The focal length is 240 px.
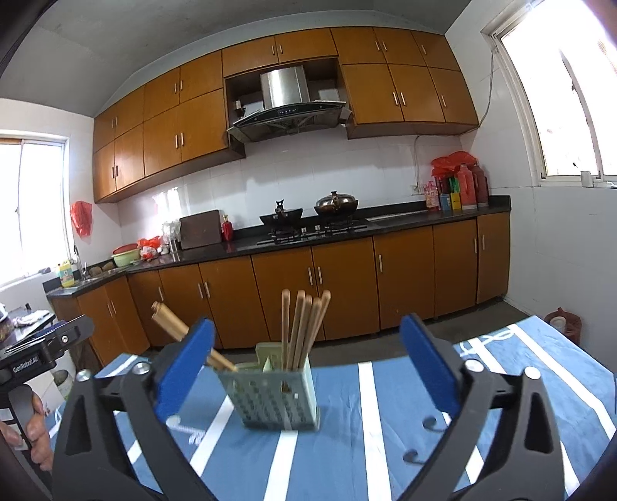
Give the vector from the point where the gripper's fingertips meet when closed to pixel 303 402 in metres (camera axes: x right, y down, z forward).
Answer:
(-0.008, 0.181, 0.162)

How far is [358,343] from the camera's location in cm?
154.7

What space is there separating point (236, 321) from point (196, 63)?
7.091ft

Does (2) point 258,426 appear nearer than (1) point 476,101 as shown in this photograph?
Yes

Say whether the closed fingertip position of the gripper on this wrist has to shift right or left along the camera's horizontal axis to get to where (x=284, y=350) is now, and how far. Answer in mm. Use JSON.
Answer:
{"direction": "left", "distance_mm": 30}

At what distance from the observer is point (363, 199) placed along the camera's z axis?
1.950m

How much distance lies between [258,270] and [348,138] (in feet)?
4.340

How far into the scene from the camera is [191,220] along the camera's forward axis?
1983 mm

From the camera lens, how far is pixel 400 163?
187.8 centimetres

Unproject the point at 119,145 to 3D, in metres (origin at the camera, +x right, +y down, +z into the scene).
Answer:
(-1.785, -0.990, 1.547)

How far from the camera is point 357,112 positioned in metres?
1.477

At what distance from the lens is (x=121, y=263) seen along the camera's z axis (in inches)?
70.11

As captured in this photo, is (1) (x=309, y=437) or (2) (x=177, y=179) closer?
(1) (x=309, y=437)

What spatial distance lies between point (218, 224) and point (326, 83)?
161.2cm

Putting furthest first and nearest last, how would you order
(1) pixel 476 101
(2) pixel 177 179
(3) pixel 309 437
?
(2) pixel 177 179 > (1) pixel 476 101 > (3) pixel 309 437

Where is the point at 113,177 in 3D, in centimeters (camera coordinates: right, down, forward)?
(-184.5, -69.0, 160.9)

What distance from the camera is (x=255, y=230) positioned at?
2.017m

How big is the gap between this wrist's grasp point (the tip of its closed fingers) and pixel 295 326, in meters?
0.116

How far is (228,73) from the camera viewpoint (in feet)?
4.694

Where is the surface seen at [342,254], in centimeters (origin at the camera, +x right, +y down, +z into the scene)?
(20.9, 2.3, 145.8)

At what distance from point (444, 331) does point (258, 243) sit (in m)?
1.456

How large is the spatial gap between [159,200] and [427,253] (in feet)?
7.912

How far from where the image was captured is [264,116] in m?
1.434

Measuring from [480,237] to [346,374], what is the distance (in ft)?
5.013

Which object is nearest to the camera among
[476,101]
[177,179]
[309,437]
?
[309,437]

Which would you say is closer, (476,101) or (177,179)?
(476,101)

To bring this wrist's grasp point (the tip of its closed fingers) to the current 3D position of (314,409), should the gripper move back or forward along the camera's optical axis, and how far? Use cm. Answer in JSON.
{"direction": "forward", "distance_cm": 18.3}
